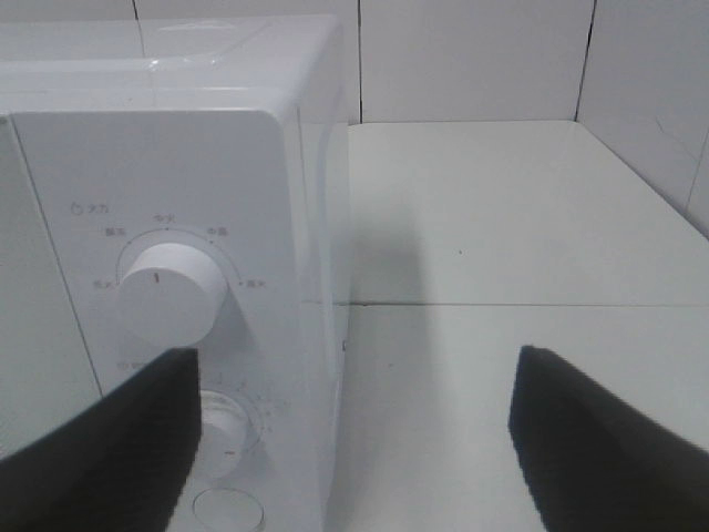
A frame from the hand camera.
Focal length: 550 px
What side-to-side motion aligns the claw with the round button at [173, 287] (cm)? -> Should be 6.4 cm left.
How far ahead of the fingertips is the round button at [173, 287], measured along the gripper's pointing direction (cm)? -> Around 8.2 cm to go.
